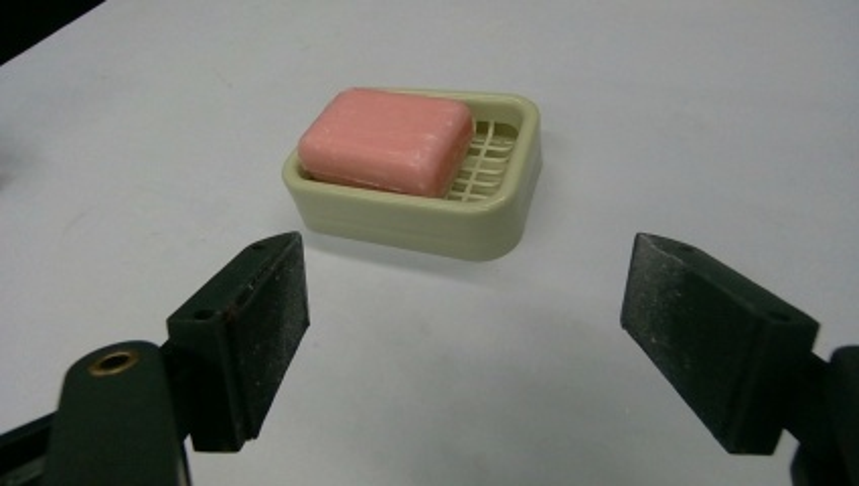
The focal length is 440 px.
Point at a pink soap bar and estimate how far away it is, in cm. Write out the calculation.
Location: (385, 140)
Opposite edges: (309, 129), (465, 152)
Apparent span = √((465 - 309)² + (152 - 129)²) = 158 px
Real span ≈ 7.8 cm
Depth = focal length × real span / apparent span = 440 × 7.8 / 158 = 21.7 cm
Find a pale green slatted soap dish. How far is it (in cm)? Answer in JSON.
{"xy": [466, 227], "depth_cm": 19.3}
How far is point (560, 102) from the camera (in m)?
0.269
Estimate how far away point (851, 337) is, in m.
0.160
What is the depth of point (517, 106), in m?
0.224
